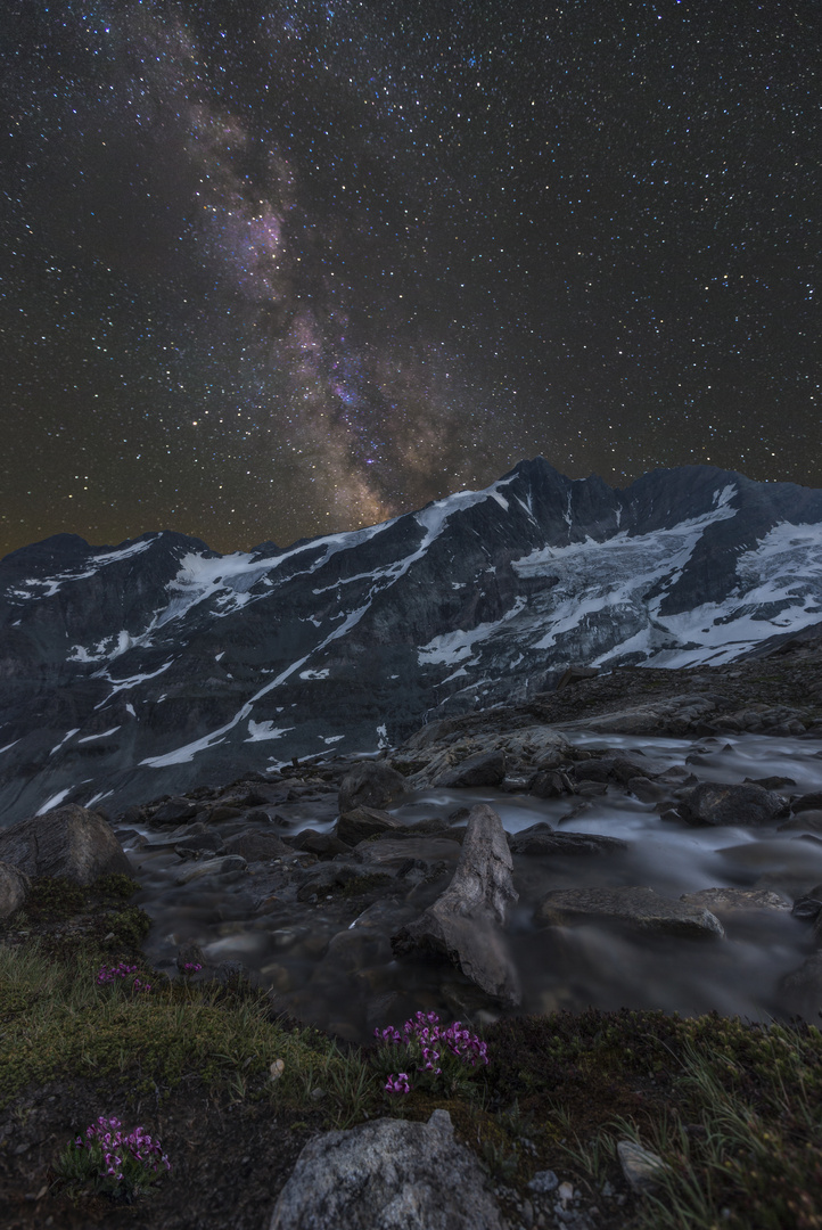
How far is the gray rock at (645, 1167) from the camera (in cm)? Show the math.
Edges: (618, 1142), (652, 1186)
Actual size ≈ 27.6 cm
Apparent size = sqrt((652 - 618)^2 + (1186 - 1142)^2) = 56 px
Focal length ≈ 500 px
Distance from the camera = focal length * actual size / apparent size = 500 * 27.6 / 56 = 246.4 cm
